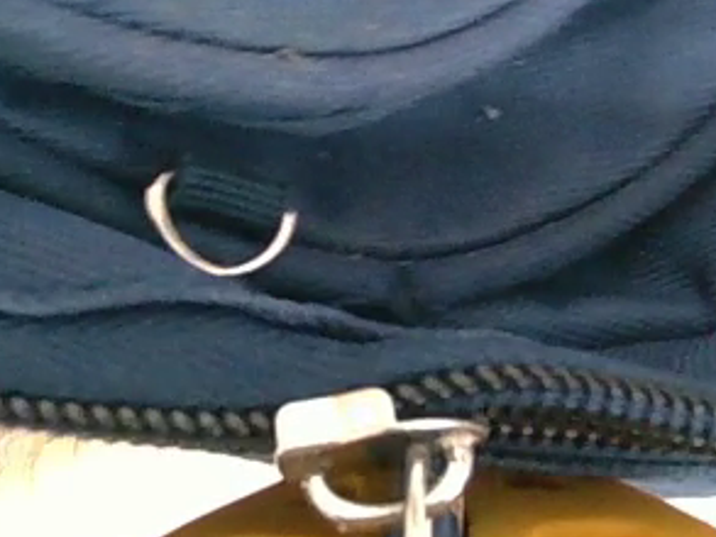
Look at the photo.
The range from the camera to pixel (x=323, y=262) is 14 centimetres.
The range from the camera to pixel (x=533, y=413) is 7 centimetres.
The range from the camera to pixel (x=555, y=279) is 14 centimetres.
